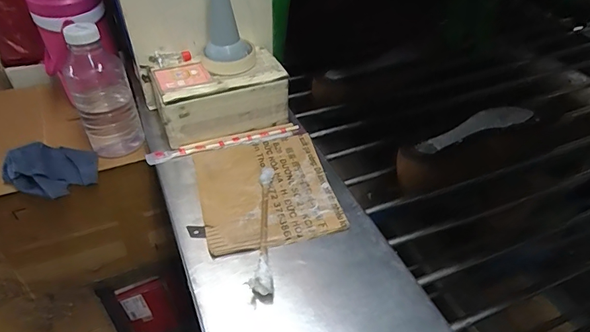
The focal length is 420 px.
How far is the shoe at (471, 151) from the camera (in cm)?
66.9
